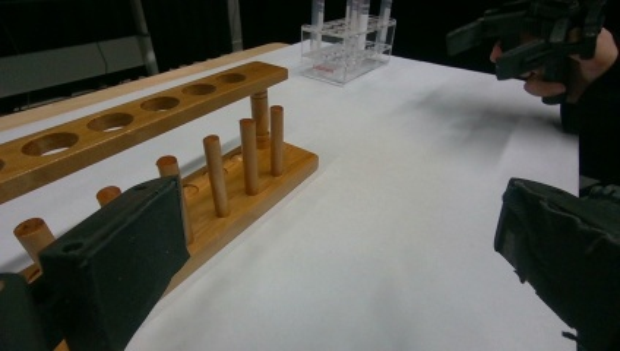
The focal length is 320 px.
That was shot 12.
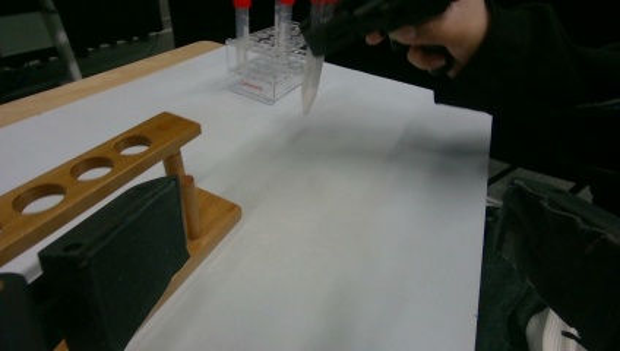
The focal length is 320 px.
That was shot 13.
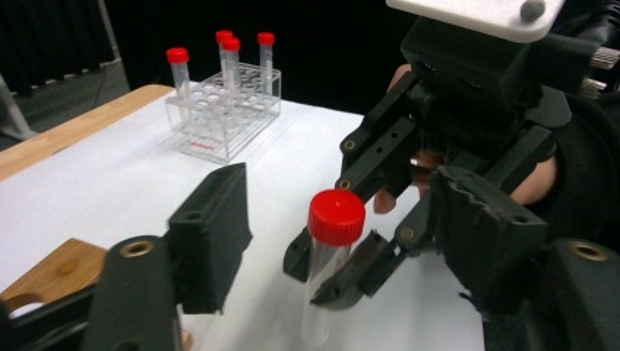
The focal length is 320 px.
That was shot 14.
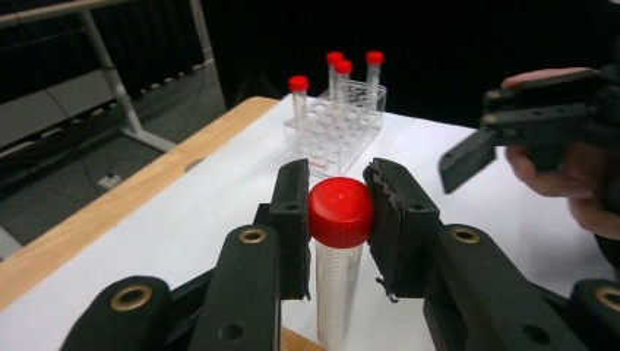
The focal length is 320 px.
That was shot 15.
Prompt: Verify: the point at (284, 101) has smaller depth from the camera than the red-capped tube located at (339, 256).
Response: no

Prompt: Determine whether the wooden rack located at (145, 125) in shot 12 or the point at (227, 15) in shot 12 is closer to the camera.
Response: The wooden rack located at (145, 125) in shot 12 is closer to the camera.

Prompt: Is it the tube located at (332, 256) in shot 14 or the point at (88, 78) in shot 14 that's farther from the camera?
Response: The point at (88, 78) in shot 14 is further.

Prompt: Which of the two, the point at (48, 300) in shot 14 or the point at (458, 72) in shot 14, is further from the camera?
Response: Looks like the point at (48, 300) in shot 14.

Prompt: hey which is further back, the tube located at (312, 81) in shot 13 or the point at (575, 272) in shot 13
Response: The tube located at (312, 81) in shot 13 is the more distant one.

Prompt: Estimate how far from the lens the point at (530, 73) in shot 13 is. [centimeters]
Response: Depth: 30.0 centimeters.

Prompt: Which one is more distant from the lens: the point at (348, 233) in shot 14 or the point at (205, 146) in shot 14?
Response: The point at (205, 146) in shot 14 is further away.

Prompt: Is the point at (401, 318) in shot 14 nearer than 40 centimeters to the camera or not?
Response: yes

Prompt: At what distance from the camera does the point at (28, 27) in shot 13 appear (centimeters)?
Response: I'd estimate 138.5 centimeters.

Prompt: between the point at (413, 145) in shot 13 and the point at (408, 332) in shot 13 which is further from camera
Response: The point at (413, 145) in shot 13 lies farther out.

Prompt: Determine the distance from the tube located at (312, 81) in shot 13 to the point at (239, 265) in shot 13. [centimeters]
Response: The distance is about 17.2 centimeters.

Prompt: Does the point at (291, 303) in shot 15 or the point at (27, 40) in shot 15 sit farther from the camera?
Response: That would be the point at (27, 40) in shot 15.

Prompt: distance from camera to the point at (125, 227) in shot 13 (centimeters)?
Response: The depth is 6.3 centimeters.

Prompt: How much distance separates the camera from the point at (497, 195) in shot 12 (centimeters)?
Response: About 26.6 centimeters.

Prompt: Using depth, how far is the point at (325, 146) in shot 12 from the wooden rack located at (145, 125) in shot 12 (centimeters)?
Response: The distance is about 18.8 centimeters.

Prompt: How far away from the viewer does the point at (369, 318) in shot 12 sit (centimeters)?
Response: I'd say 17.4 centimeters.

